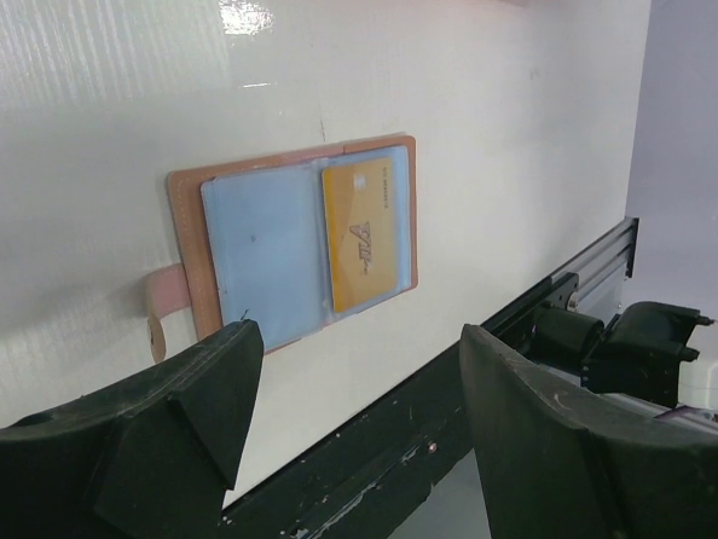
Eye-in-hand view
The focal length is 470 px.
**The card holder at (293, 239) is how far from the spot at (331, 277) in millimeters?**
37 millimetres

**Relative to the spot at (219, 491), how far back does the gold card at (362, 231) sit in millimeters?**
169 millimetres

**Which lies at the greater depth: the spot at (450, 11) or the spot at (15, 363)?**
the spot at (450, 11)

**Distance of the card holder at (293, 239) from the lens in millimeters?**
248 millimetres

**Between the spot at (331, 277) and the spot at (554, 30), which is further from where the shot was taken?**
the spot at (554, 30)

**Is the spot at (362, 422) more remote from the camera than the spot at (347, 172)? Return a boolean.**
true

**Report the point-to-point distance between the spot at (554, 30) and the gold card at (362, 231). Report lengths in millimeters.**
275 millimetres

